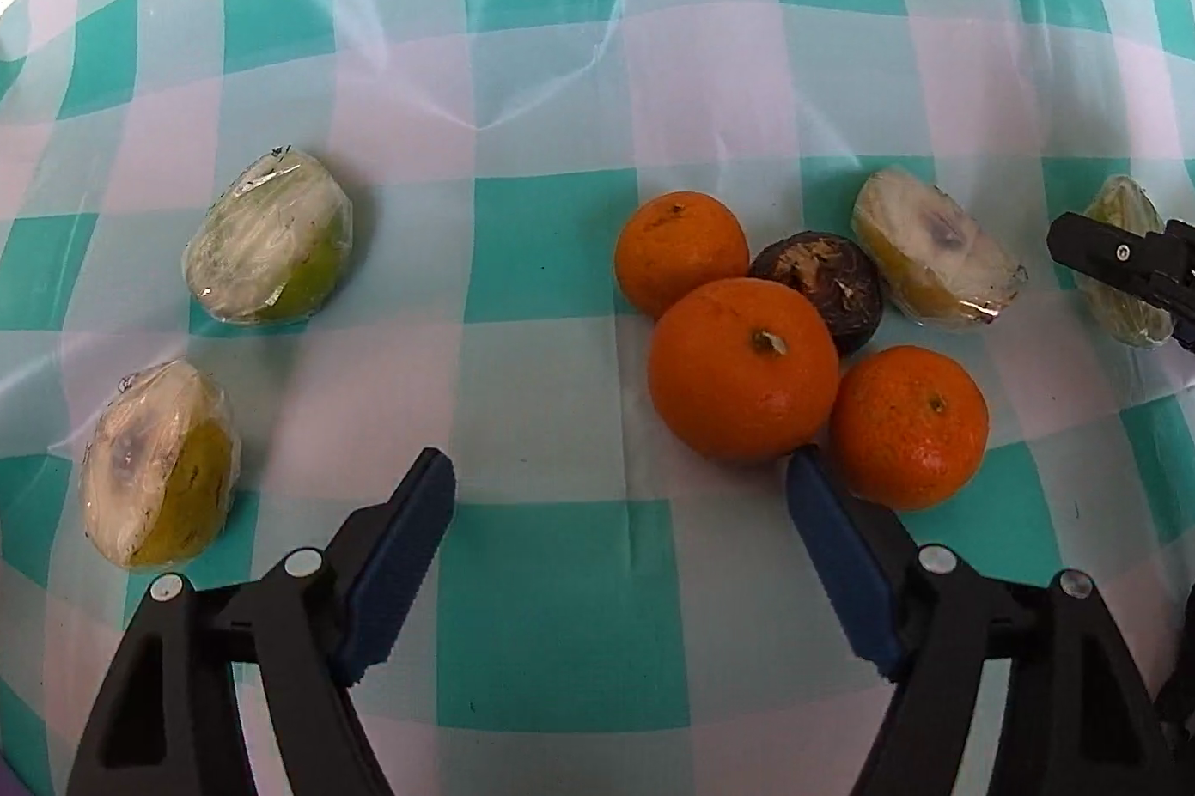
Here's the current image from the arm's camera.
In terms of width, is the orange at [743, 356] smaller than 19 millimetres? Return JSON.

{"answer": false}

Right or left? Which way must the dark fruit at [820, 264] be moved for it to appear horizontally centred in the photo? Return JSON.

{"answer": "left"}

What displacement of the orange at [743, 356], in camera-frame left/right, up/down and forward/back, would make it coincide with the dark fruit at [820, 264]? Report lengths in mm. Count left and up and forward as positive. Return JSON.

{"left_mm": -30, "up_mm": 23, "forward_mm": 33}

